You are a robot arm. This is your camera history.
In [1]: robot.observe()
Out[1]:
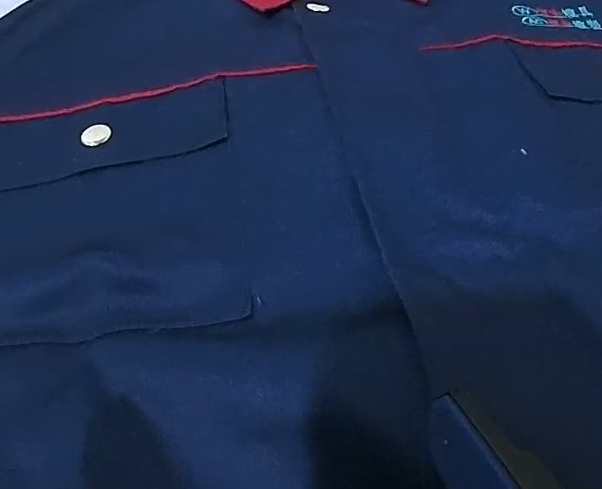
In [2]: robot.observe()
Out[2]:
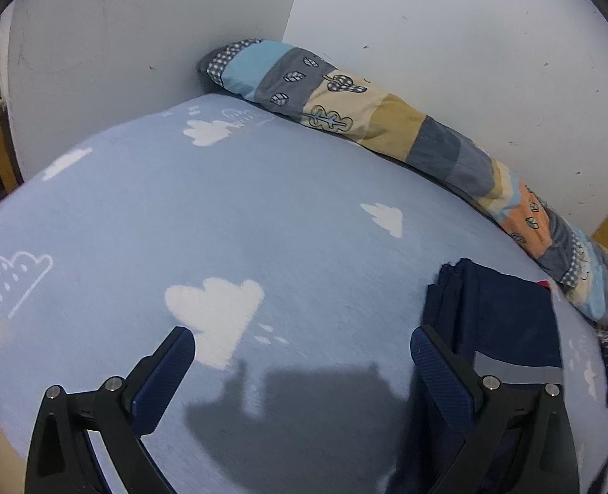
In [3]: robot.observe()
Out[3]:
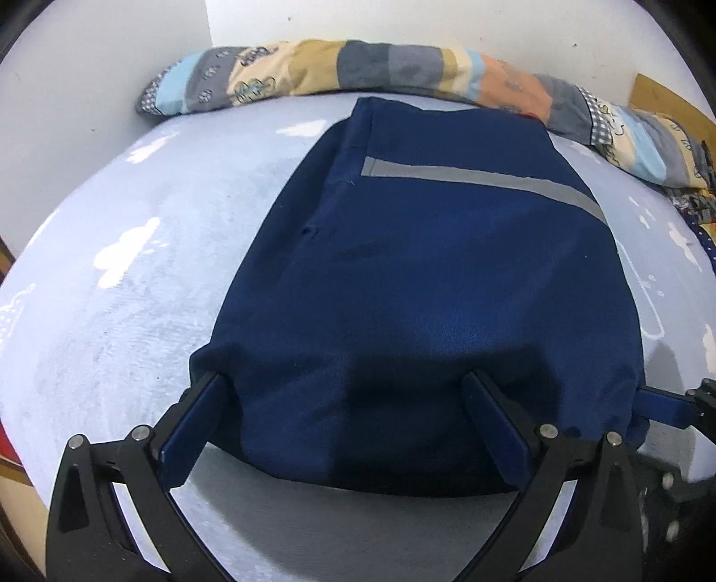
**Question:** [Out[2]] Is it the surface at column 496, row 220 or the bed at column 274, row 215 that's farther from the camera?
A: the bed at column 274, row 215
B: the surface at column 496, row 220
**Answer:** B

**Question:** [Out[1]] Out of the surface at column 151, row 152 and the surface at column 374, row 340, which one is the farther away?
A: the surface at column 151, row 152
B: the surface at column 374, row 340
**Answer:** A

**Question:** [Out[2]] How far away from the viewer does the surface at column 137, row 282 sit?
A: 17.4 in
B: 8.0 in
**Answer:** B

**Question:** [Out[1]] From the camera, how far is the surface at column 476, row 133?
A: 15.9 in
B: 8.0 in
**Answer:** B

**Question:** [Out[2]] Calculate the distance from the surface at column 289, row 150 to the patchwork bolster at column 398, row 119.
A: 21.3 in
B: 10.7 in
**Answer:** B

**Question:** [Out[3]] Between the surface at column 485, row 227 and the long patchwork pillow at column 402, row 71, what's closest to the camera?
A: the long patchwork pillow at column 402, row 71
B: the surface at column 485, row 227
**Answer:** B

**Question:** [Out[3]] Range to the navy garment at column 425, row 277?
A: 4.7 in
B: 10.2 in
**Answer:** A

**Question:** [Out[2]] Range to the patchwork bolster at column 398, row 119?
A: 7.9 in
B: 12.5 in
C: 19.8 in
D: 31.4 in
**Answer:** C

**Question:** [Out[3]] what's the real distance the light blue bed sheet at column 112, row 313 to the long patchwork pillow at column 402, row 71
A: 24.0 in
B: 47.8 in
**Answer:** A

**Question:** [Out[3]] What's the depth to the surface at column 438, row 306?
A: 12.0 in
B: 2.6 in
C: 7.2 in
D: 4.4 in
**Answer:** D

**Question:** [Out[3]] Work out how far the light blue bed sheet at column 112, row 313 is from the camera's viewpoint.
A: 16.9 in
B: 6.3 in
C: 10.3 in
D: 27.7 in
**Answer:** B

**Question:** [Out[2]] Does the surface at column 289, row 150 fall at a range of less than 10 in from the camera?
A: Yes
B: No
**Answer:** B

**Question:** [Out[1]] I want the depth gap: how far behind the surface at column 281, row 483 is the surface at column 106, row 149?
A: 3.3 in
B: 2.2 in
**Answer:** A

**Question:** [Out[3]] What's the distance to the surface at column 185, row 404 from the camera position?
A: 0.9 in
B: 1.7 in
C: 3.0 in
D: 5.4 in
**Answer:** C

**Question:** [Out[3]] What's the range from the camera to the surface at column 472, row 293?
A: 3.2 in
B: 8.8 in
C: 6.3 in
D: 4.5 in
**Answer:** D

